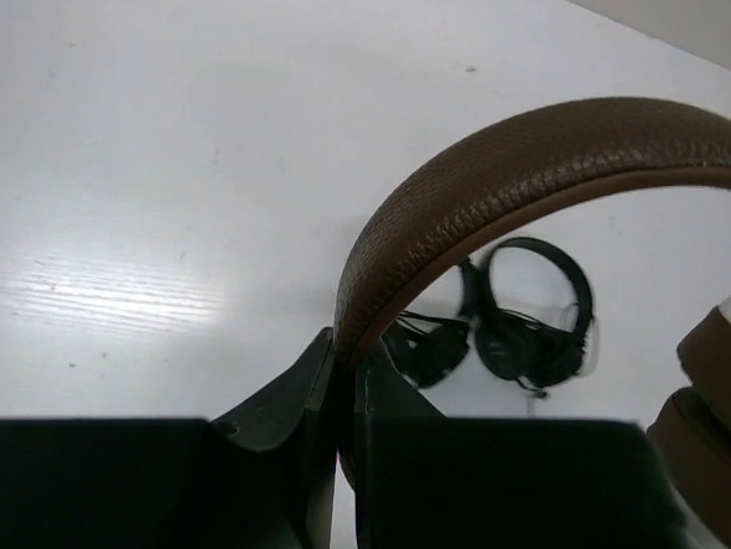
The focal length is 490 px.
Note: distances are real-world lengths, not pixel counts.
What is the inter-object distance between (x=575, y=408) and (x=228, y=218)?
458mm

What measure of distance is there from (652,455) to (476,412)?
1.754 ft

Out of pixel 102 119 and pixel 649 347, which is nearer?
pixel 102 119

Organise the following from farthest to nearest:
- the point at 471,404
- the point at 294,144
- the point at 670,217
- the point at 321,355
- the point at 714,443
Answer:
the point at 670,217
the point at 471,404
the point at 294,144
the point at 714,443
the point at 321,355

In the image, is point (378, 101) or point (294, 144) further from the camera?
point (378, 101)

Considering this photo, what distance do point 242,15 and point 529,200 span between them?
0.503 meters

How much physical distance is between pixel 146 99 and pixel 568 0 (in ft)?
1.813

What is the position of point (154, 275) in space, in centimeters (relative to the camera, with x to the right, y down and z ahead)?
(-19.2, 0.1, 44.3)

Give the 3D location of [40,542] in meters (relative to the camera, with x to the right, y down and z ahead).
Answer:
(-0.020, 0.016, 0.029)

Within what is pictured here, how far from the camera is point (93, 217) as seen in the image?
1.413 feet

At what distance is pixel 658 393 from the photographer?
63.2 centimetres

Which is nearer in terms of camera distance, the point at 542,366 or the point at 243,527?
the point at 243,527

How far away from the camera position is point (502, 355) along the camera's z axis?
0.508 metres

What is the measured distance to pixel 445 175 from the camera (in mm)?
100

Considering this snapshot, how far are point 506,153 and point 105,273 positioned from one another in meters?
0.422

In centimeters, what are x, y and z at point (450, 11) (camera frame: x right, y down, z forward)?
(10.2, -31.5, 58.5)

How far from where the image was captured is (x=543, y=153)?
3.58 inches

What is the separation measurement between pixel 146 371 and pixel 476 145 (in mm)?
412

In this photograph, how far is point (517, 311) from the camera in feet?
1.853

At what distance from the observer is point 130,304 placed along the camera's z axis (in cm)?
43.3

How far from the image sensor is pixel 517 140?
0.095 metres

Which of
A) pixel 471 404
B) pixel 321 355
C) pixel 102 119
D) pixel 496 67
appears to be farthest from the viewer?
pixel 496 67

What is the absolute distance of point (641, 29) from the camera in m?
0.688
